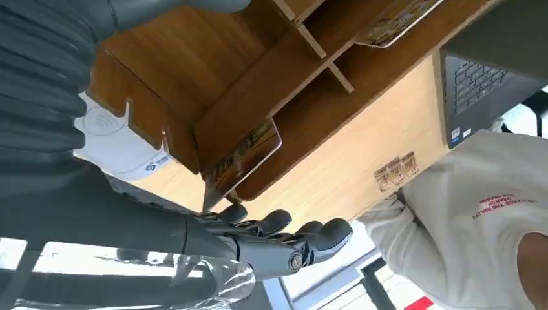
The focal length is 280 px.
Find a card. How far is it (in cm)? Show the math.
Pixel: (242, 160)
Opposite edges: (205, 195), (276, 128)
Span in pixels = sqrt((276 - 205)^2 + (195 - 128)^2) = 98 px
Real span ≈ 5.6 cm
Depth = focal length * real span / span in pixels = 280 * 5.6 / 98 = 16.0 cm
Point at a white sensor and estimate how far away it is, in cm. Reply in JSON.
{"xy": [119, 146], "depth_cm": 24.3}
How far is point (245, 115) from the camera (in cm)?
17.5
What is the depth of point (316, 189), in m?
0.469
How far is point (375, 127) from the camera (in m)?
0.416
